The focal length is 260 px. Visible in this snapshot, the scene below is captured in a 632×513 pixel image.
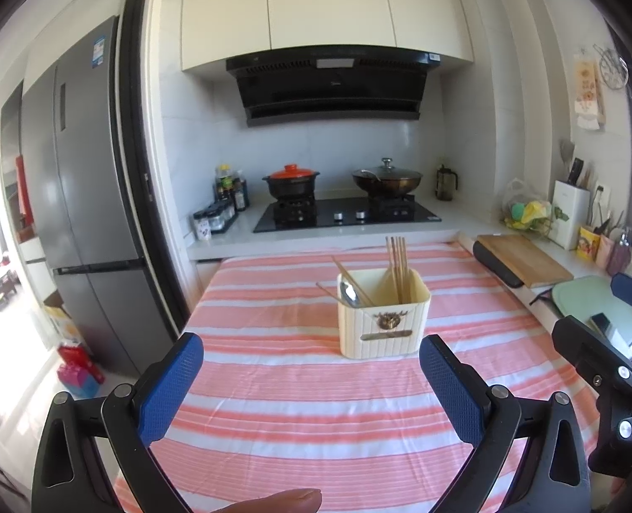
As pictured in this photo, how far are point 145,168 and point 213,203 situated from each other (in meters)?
0.434

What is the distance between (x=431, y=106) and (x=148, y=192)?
56.27 inches

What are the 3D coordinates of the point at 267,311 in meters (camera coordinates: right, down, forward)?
(-0.117, 0.133, 0.609)

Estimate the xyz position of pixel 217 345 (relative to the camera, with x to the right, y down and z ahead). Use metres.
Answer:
(-0.212, 0.192, 0.504)

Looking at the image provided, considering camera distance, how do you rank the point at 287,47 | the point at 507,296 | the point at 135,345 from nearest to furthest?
the point at 507,296 → the point at 287,47 → the point at 135,345

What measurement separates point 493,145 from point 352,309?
971 millimetres

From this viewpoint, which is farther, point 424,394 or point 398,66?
point 398,66

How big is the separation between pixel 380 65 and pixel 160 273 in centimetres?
125.4

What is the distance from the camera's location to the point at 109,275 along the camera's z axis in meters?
0.867

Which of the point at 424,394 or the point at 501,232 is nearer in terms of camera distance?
the point at 424,394

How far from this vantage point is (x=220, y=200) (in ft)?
3.802

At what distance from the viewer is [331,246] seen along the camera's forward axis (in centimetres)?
88.4

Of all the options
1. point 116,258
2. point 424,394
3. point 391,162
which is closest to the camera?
point 424,394

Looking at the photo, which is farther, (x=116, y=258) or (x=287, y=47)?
(x=116, y=258)

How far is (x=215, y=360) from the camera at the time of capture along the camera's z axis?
18.38 inches

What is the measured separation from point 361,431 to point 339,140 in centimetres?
128.6

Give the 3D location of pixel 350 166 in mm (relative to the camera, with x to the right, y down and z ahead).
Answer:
(185, -482, 1325)

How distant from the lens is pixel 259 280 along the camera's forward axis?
29.09 inches

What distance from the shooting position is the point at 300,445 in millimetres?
304

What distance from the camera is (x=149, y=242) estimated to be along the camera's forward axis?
0.789 meters

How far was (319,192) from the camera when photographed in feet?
4.526

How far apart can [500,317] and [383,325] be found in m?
0.341

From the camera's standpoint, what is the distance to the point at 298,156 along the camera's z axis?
129.8 centimetres
